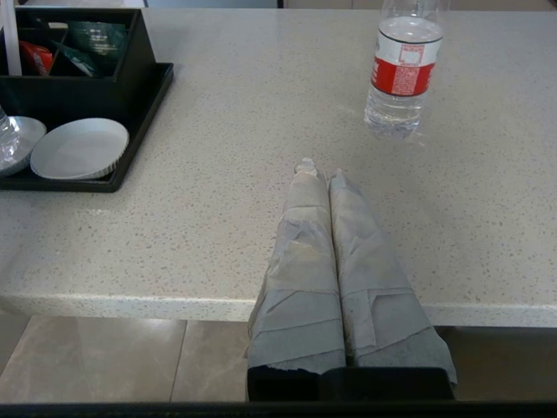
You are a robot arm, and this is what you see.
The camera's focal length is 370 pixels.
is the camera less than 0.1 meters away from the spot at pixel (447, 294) Nope.
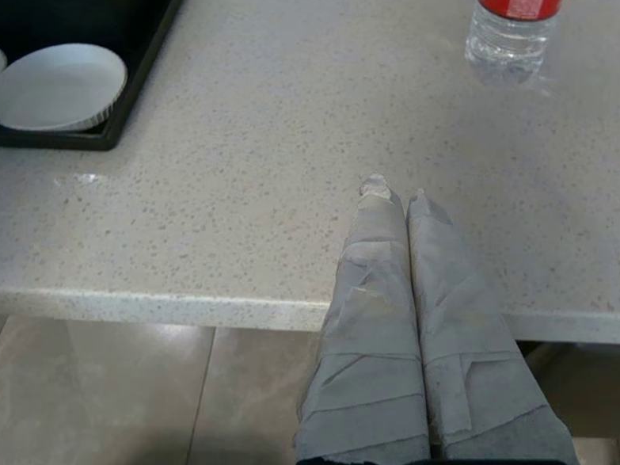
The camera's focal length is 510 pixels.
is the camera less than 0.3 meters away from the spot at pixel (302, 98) Nope.
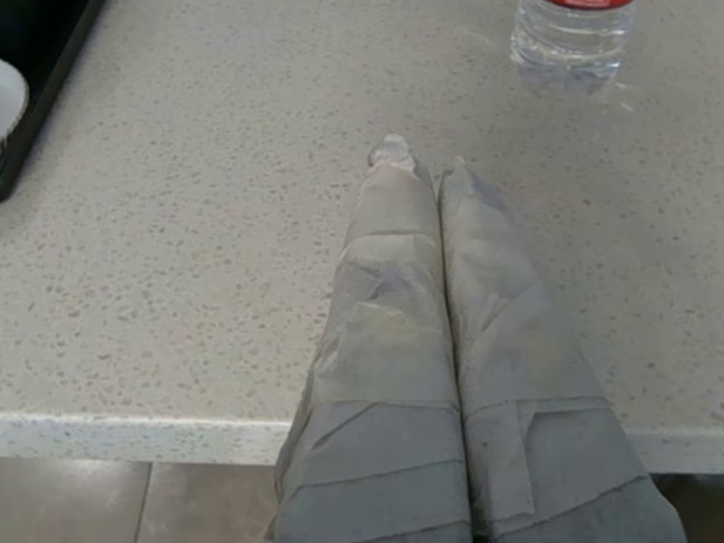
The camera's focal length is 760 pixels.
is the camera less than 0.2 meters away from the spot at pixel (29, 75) Nope.
